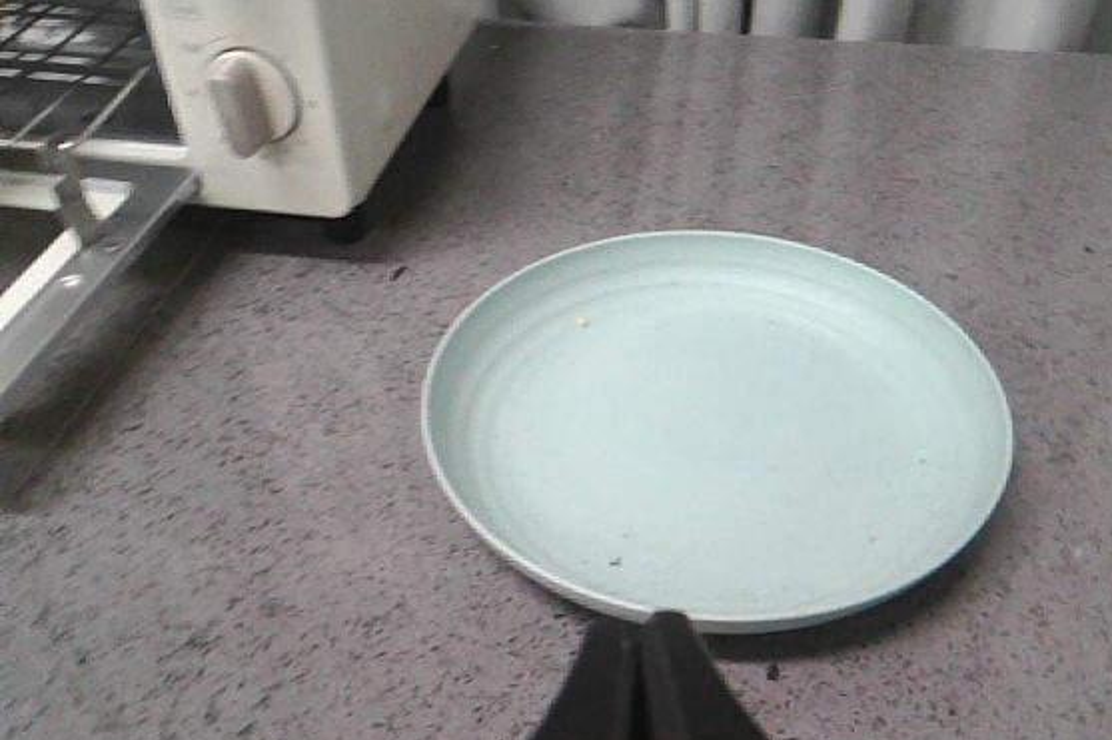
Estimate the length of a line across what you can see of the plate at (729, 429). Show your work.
Real span: about 19.4 cm
Edges: (424, 431), (1011, 431)
Apparent span = 1011 - 424 = 587 px
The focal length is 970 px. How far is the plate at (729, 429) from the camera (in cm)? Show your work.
Depth = focal length * real span / apparent span = 970 * 19.4 / 587 = 32.1 cm
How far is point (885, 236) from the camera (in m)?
0.466
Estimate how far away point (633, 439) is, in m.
0.350
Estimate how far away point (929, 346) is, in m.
0.374
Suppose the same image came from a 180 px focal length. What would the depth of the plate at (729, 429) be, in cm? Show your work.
Depth = focal length * real span / apparent span = 180 * 19.4 / 587 = 5.9 cm
